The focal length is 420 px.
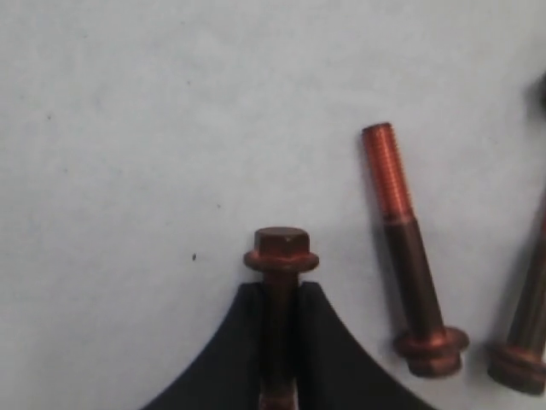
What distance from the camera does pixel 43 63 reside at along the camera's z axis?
0.118 m

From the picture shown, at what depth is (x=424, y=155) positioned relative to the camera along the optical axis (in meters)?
0.130

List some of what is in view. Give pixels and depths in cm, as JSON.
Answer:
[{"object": "bolt", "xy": [281, 249], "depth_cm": 10.9}]

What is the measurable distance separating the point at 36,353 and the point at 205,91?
0.297 ft

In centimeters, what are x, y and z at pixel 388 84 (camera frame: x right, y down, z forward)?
(3.3, -3.0, 12.7)

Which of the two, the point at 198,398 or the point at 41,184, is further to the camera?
the point at 41,184

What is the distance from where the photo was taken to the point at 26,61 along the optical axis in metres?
0.118

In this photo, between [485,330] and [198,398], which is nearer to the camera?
[198,398]

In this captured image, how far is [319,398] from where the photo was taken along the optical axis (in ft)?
0.257

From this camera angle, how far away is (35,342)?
0.123 m

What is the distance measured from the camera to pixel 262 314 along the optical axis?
0.106 m

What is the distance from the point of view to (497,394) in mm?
137

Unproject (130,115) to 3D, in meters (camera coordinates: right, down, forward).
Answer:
(-0.042, -0.020, 0.121)

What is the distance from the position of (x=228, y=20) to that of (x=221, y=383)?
95mm

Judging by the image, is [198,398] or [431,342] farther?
[431,342]

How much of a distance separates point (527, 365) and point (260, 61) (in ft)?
0.384

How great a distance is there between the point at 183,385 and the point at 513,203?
0.368 feet

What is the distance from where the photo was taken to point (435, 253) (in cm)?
13.2
